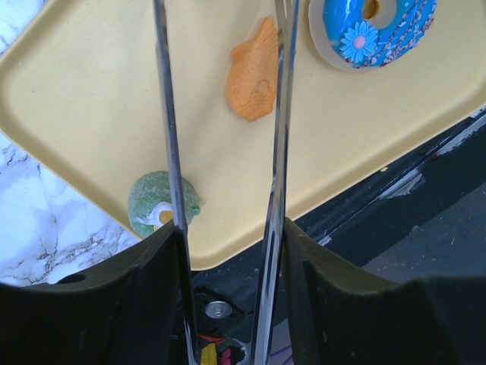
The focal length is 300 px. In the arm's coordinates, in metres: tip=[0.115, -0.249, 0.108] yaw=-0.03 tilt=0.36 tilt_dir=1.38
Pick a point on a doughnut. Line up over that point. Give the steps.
Doughnut: pixel (358, 34)
Where the gripper would land: (229, 149)
Gap right in the image ≈ 0.073 m
Gap up in the image ≈ 0.081 m
Image right, in the arm's axes = (cos(yaw), sin(yaw)) = (cos(-0.03), sin(-0.03)) = (1.000, -0.030)
Image up, in the arm's axes = (-sin(yaw), cos(yaw)) = (0.030, 1.000)
Move = gap right × image right + gap up × image up = 0.073 × (1.000, -0.030) + 0.081 × (0.030, 1.000) = (0.075, 0.079) m
New position = tip + move = (0.115, -0.249) + (0.075, 0.079) = (0.190, -0.170) m
Length of the move = √(0.075² + 0.079²) = 0.109 m
Lined up to begin with (within 0.02 m)? 0.109 ≥ 0.02, so no
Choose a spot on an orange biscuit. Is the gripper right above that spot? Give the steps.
Orange biscuit: pixel (252, 77)
Where the gripper would land: (229, 149)
Gap right in the image ≈ 0.015 m
Gap up in the image ≈ 0.055 m
Image right, in the arm's axes = (cos(yaw), sin(yaw)) = (cos(-0.03), sin(-0.03)) = (1.000, -0.030)
Image up, in the arm's axes = (-sin(yaw), cos(yaw)) = (0.030, 1.000)
Move = gap right × image right + gap up × image up = 0.015 × (1.000, -0.030) + 0.055 × (0.030, 1.000) = (0.017, 0.055) m
New position = tip + move = (0.115, -0.249) + (0.017, 0.055) = (0.132, -0.194) m
Length of the move = √(0.017² + 0.055²) = 0.058 m
Lined up (within 0.02 m)? 0.058 ≥ 0.02, so no
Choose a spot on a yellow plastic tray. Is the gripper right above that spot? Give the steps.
Yellow plastic tray: pixel (80, 100)
Where the gripper would land: (229, 149)
Gap right in the image ≈ -0.103 m
Gap up in the image ≈ 0.041 m
Image right, in the arm's axes = (cos(yaw), sin(yaw)) = (cos(-0.03), sin(-0.03)) = (1.000, -0.030)
Image up, in the arm's axes = (-sin(yaw), cos(yaw)) = (0.030, 1.000)
Move = gap right × image right + gap up × image up = -0.103 × (1.000, -0.030) + 0.041 × (0.030, 1.000) = (-0.102, 0.044) m
New position = tip + move = (0.115, -0.249) + (-0.102, 0.044) = (0.013, -0.205) m
Length of the move = √((-0.102)² + 0.044²) = 0.111 m
Lined up (within 0.02 m)? 0.111 ≥ 0.02, so no
